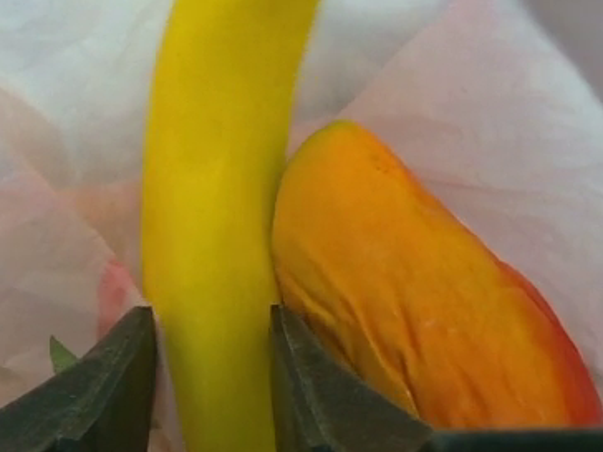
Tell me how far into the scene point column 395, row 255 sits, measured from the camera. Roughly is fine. 152 mm
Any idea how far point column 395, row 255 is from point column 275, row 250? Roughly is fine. 27 mm
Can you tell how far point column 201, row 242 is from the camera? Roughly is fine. 141 mm
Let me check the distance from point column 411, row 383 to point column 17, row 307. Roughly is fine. 104 mm
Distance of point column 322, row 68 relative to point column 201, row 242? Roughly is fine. 90 mm
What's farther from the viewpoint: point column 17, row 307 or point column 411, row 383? point column 17, row 307
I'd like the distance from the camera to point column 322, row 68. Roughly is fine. 208 mm
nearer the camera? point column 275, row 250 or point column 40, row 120 point column 275, row 250
